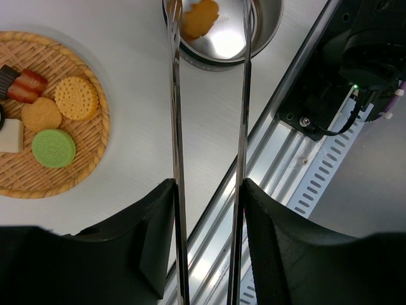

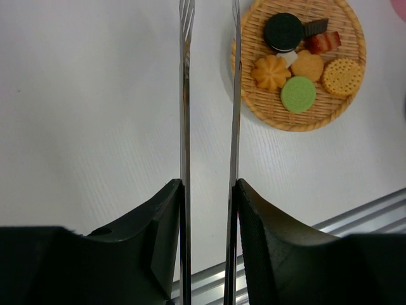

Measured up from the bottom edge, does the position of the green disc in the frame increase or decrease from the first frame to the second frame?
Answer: increase
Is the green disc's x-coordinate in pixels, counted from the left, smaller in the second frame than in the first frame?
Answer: no
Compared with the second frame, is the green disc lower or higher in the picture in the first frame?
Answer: lower
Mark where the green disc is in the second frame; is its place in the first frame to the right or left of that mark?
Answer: left
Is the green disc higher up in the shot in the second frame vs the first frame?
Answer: yes
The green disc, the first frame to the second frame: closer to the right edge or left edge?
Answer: right edge
